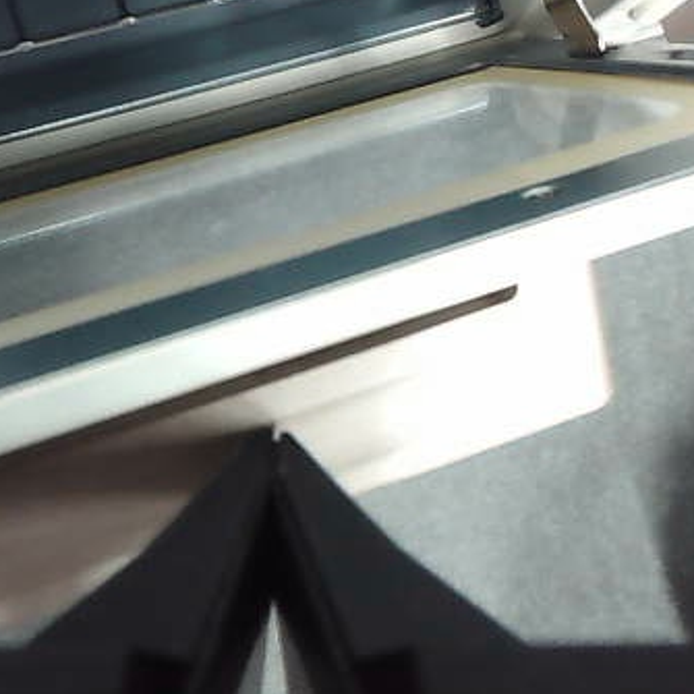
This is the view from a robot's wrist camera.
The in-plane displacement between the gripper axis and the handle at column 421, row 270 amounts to 1.8 cm right and 2.9 cm up.
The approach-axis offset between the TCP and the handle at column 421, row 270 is 0.8 cm.
